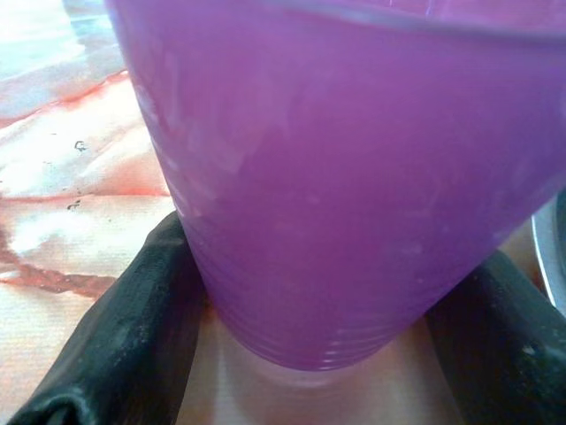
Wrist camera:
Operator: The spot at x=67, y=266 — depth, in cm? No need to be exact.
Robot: About 10 cm.
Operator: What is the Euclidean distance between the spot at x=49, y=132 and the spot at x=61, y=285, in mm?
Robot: About 83 mm apart.
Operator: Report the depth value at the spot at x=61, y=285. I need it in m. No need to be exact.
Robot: I'd estimate 0.10 m.
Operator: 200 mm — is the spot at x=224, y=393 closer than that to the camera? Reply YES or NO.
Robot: YES
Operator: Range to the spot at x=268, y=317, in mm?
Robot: 68 mm, roughly.
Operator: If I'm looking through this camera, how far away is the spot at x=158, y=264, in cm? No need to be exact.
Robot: 7 cm, roughly.
